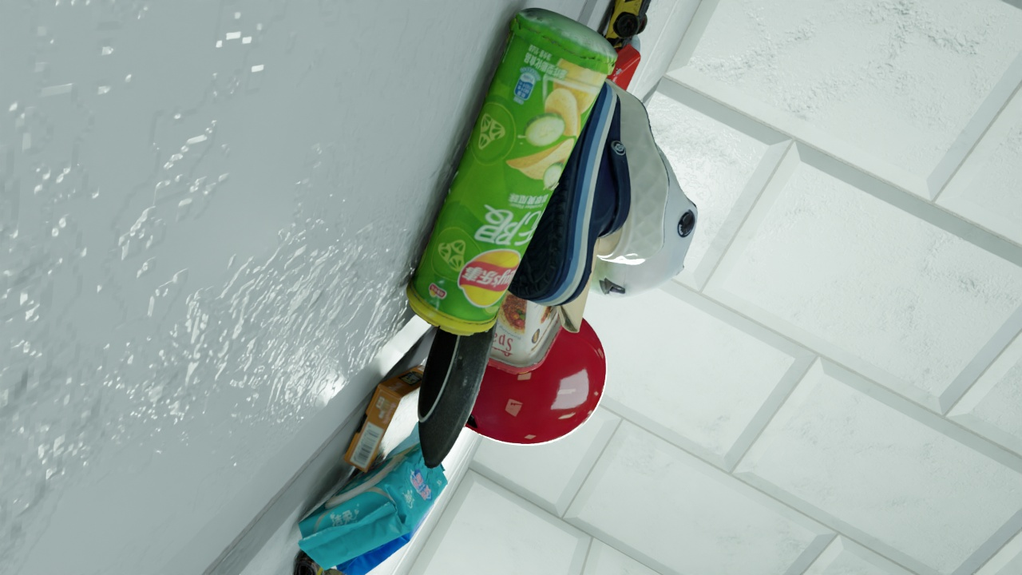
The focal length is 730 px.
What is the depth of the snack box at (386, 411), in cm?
69.7
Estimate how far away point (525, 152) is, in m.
0.465
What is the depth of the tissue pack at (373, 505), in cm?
63.5
